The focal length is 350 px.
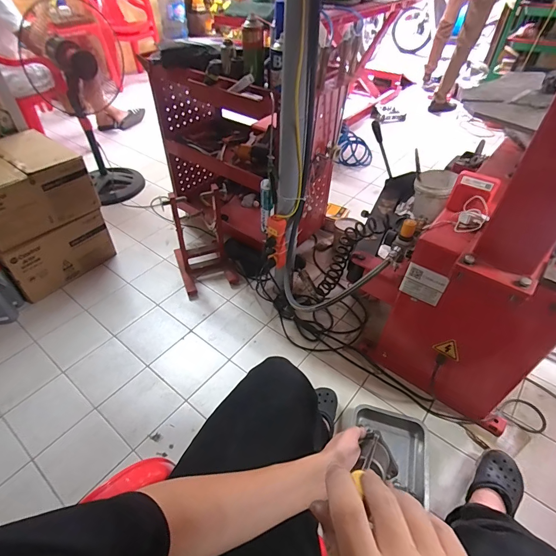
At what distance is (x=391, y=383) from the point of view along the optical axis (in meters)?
1.179

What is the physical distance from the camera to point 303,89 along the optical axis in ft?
3.032

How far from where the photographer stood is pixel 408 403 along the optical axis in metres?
1.128

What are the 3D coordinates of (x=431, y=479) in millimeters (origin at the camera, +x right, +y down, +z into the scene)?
(426, 562, 969)

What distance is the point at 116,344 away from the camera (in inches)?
49.81

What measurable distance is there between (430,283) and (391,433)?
0.467 metres

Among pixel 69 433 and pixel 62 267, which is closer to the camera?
pixel 69 433

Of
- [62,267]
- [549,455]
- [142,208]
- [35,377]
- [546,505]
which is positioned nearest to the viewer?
[546,505]

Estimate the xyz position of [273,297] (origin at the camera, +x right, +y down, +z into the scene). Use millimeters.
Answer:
(-22, 84, 1476)

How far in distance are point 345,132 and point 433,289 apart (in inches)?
68.60

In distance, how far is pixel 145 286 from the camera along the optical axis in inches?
59.12

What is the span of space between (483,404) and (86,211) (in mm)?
1586

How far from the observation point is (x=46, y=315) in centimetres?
136.2

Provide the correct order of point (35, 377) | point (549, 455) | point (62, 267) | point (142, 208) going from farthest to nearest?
point (142, 208)
point (62, 267)
point (35, 377)
point (549, 455)

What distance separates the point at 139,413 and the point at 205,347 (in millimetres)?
310

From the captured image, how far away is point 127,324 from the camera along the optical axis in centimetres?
134.0

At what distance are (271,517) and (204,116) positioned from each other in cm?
178.1

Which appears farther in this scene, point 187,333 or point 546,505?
point 187,333

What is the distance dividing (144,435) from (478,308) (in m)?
1.036

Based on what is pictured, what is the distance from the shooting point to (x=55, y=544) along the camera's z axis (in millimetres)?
262

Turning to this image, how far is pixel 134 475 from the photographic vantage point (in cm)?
43.4

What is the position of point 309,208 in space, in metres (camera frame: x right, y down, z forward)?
(0.126, -0.284, 1.461)

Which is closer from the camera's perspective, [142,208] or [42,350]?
[42,350]
